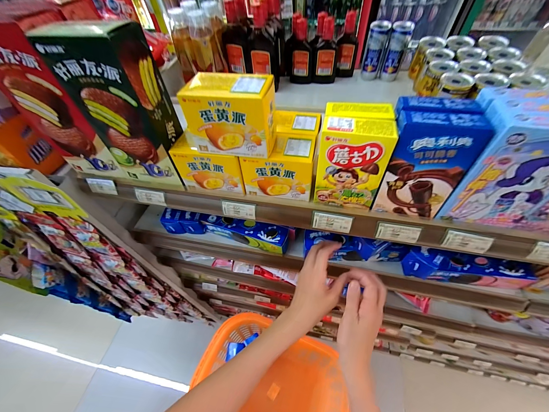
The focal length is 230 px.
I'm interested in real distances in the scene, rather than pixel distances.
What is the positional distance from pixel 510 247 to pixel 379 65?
0.57 metres

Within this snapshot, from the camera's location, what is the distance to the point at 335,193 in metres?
0.35

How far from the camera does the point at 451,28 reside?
1.68m

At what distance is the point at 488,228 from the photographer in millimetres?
325

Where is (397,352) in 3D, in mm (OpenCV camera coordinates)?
(576, 689, 1097)

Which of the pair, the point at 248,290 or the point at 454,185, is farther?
the point at 248,290

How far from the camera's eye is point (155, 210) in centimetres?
65.0

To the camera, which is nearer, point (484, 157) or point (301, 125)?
point (484, 157)

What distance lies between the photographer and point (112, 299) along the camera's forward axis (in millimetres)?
781

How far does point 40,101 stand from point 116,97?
0.473 ft

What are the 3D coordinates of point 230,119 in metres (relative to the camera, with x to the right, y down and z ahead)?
(-0.054, -0.107, 0.291)

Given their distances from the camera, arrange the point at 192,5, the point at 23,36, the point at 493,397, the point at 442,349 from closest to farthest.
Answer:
the point at 23,36, the point at 192,5, the point at 442,349, the point at 493,397

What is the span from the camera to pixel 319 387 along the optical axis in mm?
781

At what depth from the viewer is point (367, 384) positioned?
0.33 metres

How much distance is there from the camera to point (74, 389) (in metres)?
1.11

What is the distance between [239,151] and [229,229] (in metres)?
0.25

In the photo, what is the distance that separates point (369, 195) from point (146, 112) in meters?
0.33

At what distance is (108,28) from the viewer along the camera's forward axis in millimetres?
250

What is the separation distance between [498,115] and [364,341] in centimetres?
32.8

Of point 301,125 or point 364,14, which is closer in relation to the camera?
point 301,125

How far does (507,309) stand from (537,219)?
32.4cm

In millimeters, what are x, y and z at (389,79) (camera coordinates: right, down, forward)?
(339, -374, 690)

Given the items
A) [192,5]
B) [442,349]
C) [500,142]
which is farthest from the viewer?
[442,349]
